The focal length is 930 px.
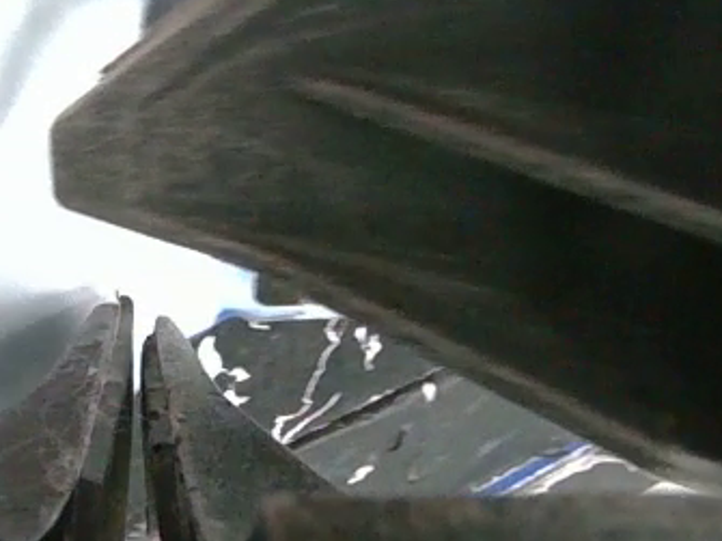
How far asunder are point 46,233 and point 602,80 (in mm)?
96

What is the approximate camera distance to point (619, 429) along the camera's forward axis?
0.09 metres

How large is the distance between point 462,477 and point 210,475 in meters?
0.22

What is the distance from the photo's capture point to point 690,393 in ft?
0.29

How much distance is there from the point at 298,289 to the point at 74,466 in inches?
1.30

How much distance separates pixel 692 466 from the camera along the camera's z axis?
0.286 ft

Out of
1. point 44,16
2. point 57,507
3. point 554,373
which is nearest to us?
point 57,507

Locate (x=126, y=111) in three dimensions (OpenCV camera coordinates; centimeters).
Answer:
(-2.6, -1.8, 10.0)

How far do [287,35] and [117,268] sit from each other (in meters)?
0.08

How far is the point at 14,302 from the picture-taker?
0.494 ft

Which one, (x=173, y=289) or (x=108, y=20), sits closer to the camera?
(x=108, y=20)

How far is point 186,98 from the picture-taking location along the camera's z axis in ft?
0.32

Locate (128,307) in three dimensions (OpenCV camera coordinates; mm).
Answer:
(-39, 6, 155)

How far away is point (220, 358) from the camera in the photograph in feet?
0.64

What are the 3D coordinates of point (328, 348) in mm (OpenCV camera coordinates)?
(-8, 17, 216)

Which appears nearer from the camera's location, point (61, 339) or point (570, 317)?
point (570, 317)

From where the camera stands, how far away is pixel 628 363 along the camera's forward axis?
0.09 m

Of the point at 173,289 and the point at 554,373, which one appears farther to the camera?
the point at 173,289

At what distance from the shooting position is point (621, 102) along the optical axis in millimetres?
86

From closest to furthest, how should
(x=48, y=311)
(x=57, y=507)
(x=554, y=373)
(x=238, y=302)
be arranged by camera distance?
(x=57, y=507) → (x=554, y=373) → (x=48, y=311) → (x=238, y=302)

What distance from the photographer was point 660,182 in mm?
82
